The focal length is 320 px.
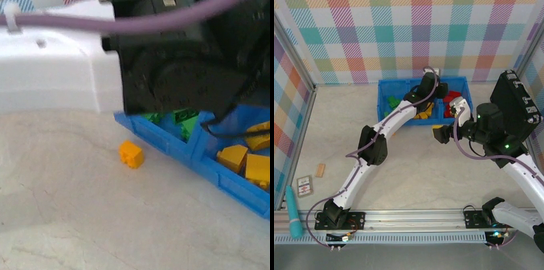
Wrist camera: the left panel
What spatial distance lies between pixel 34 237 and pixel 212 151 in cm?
26.7

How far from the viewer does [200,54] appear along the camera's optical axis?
17.6 cm

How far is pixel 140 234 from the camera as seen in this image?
16.39 inches

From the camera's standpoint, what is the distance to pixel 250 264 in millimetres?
376

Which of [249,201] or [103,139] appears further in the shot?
[103,139]

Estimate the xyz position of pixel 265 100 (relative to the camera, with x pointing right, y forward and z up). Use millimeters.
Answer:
(89, 212, 23)

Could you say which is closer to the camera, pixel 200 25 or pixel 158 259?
pixel 200 25

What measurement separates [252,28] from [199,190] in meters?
0.303

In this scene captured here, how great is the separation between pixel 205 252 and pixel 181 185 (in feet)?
0.319

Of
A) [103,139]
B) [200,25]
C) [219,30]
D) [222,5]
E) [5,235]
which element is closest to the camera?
[222,5]

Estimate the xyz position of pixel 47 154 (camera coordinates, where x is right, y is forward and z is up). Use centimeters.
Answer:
(-14.2, 52.0, -3.2)

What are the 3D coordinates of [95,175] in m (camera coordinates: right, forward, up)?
(-0.060, 0.483, -0.061)

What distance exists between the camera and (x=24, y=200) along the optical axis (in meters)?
0.472

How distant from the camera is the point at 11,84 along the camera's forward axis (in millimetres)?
185

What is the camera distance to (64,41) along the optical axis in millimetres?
177

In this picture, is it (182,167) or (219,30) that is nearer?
(219,30)

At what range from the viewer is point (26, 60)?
0.174 m

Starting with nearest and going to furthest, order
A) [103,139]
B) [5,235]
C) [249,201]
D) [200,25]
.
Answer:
[200,25]
[249,201]
[5,235]
[103,139]

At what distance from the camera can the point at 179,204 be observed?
17.14 inches

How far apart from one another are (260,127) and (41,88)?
1.218 feet

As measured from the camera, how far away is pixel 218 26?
207 millimetres

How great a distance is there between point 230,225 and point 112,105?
0.286 metres
